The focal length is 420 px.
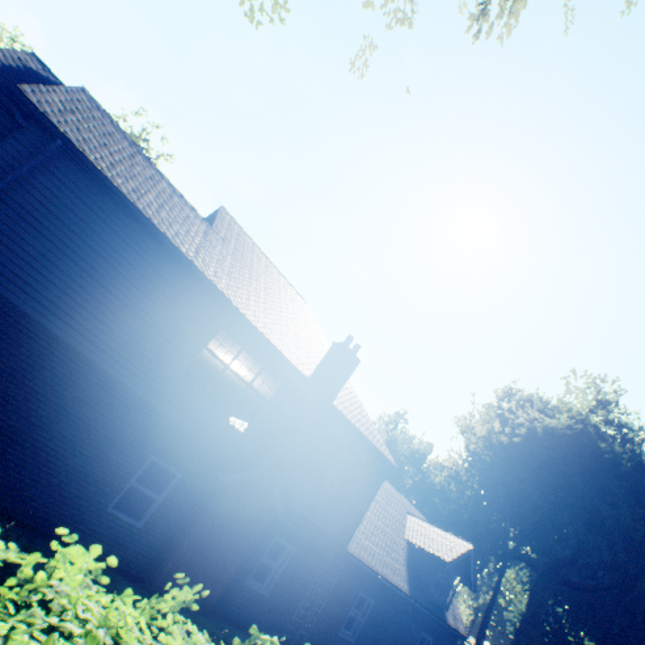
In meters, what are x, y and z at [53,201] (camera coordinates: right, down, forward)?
(-6.05, -2.72, 10.10)

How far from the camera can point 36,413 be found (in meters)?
9.92

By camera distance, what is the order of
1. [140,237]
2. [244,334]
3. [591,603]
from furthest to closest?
[591,603], [244,334], [140,237]

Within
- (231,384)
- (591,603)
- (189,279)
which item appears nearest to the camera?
(189,279)

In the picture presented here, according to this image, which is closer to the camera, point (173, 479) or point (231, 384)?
point (173, 479)

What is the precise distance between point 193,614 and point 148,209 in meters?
10.5

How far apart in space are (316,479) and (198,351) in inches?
572

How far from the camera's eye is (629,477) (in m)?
38.3

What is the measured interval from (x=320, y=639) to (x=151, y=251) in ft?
46.5

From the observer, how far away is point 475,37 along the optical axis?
630cm

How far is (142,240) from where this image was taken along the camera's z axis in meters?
11.2

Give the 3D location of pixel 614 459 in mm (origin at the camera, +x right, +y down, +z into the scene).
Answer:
(27036, 12739, 36435)

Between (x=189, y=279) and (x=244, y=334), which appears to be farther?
(x=244, y=334)

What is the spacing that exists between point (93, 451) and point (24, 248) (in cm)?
492

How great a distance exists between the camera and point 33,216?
990 centimetres

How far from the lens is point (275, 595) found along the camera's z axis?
13560mm

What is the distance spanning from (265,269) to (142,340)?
7301 millimetres

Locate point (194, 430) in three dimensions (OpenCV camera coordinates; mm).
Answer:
(-3530, 3057, 11990)

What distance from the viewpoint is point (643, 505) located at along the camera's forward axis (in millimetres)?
35232

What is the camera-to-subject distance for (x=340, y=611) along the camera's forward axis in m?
15.1

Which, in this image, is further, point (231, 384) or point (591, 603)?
point (591, 603)

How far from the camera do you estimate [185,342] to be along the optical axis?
11836 mm

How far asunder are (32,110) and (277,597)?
48.5 ft
